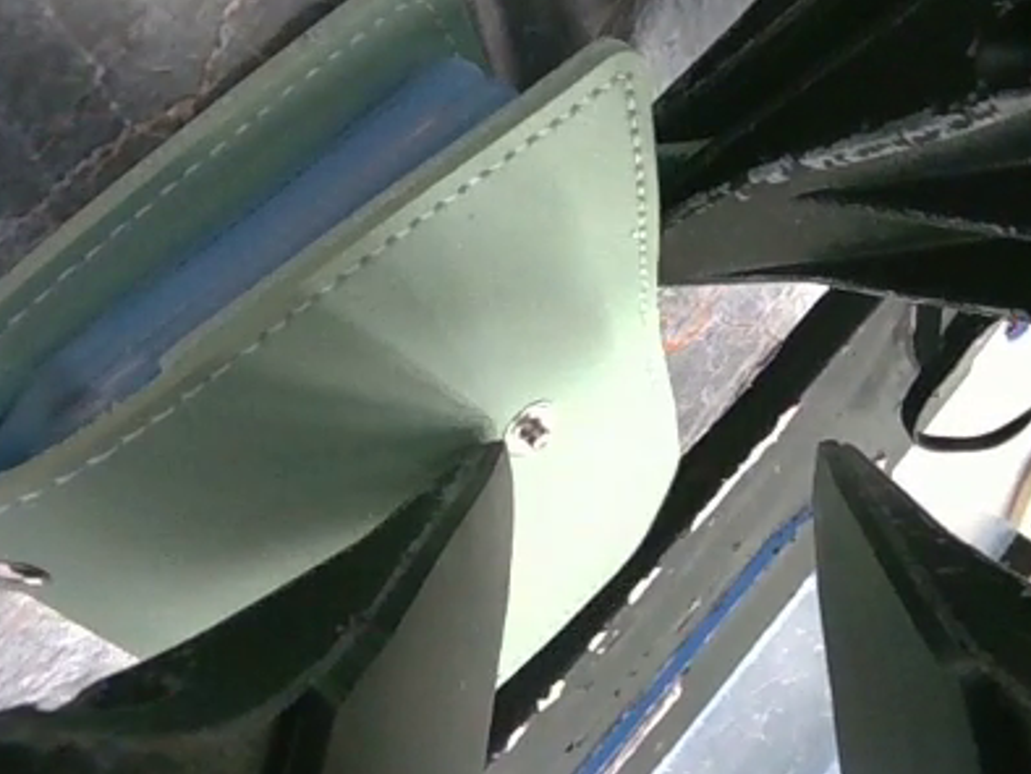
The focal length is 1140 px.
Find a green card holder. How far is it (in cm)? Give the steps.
Location: (459, 320)
Opposite edges: (89, 628), (648, 120)
Span in pixels = √((648 − 89)² + (628 − 120)²) = 755 px
Real span ≈ 8.0 cm
Distance from the camera = focal length × real span / span in pixels = 1140 × 8.0 / 755 = 12.1 cm
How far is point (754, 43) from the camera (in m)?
0.137
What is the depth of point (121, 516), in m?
0.106
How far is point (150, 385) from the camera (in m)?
0.102
